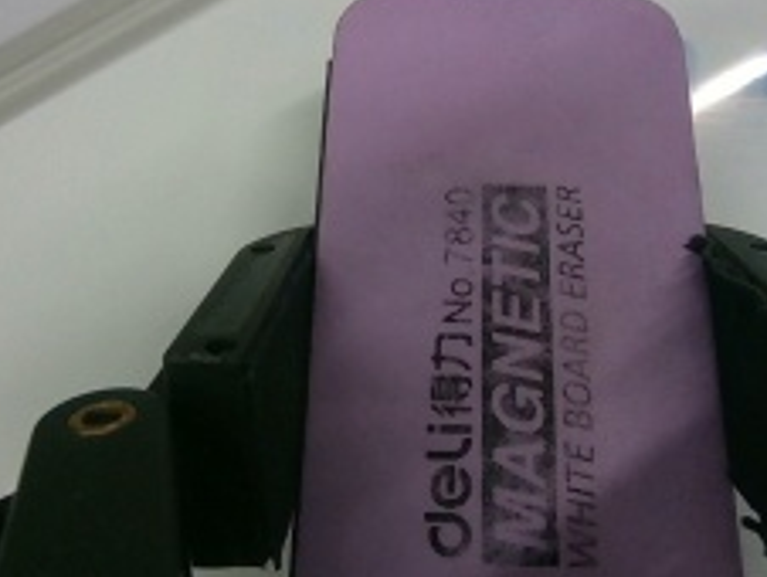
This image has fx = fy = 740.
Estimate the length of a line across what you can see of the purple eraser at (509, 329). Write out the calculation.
Physical span ≈ 4.4 cm
Edges: (317, 329), (707, 329)
Span in the image = 707 - 317 = 390 px
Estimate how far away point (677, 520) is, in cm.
7.6
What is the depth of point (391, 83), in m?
0.094
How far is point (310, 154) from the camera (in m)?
0.137
